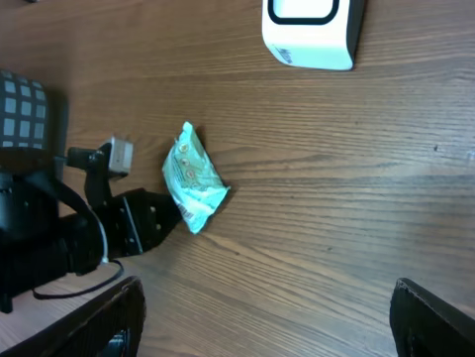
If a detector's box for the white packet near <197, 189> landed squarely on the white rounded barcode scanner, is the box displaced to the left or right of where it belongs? right
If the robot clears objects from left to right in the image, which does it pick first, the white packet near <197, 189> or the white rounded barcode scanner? the white packet
